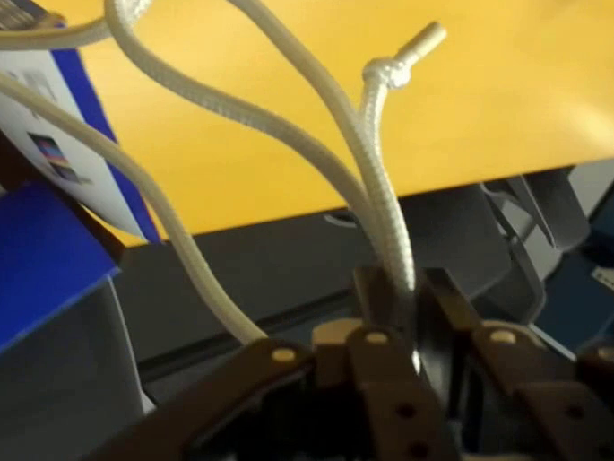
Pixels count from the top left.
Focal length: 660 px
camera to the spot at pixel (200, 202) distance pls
0.818m

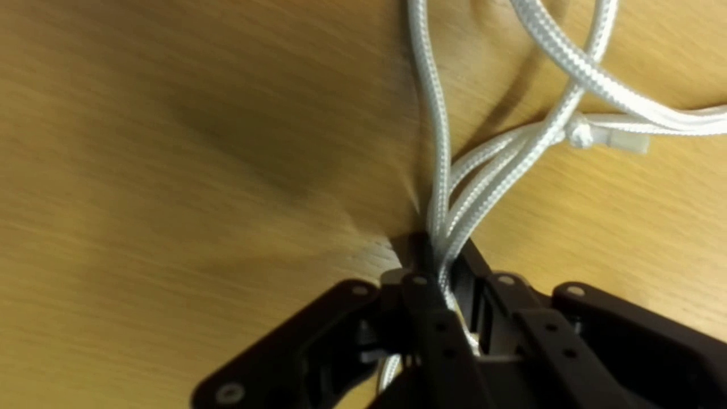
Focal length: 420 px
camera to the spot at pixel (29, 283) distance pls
0.168m

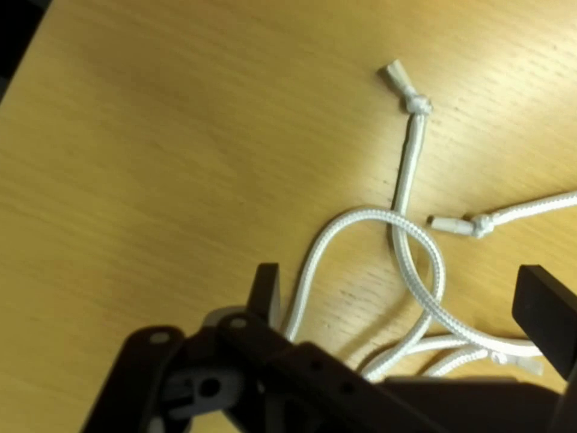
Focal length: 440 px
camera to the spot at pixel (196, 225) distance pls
0.219m

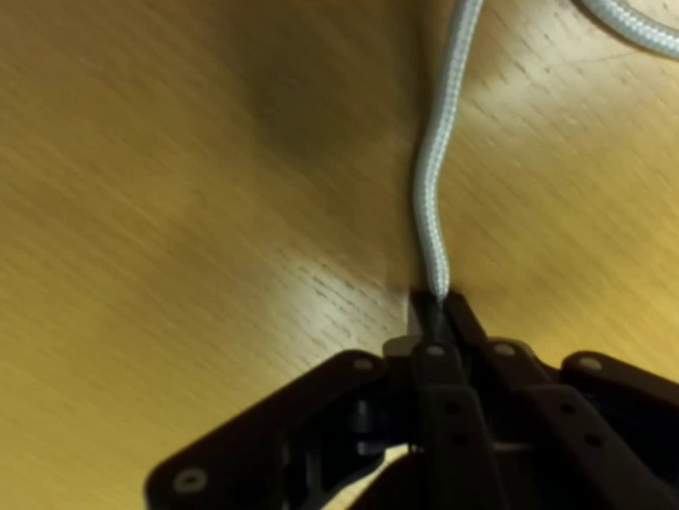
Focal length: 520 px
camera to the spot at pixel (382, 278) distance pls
0.168m

